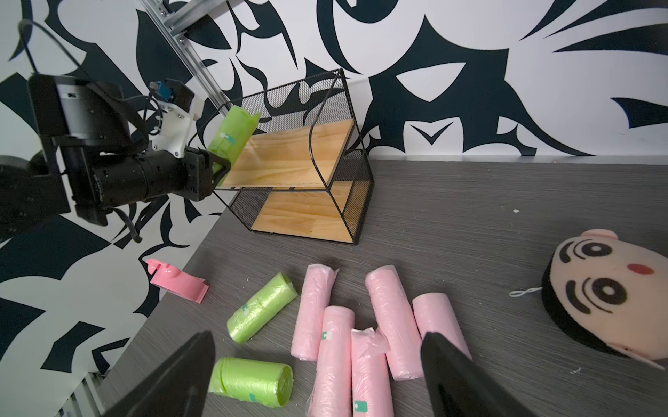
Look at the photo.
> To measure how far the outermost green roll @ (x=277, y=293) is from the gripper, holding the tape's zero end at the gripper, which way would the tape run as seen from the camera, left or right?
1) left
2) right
1) left
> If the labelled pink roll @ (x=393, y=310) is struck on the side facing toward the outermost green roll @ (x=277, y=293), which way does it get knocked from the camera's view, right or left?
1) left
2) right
2) right
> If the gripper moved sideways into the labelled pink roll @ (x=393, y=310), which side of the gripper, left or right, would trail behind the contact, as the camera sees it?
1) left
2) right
1) left
